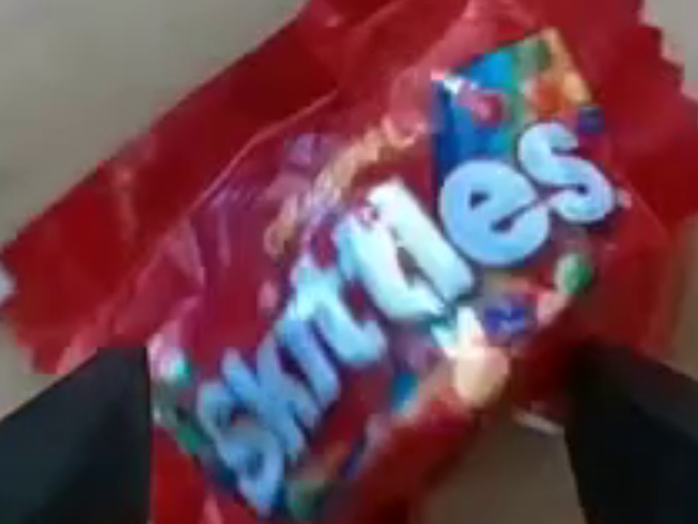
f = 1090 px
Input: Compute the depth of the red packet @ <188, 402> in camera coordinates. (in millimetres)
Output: 116 mm
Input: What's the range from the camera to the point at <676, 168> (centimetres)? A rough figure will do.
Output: 11 cm
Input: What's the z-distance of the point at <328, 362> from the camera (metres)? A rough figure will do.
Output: 0.11 m
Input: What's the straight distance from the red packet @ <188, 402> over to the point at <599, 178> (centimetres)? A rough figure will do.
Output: 5 cm
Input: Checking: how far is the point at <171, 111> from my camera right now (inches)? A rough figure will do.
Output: 5 in
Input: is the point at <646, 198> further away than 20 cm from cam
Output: nope
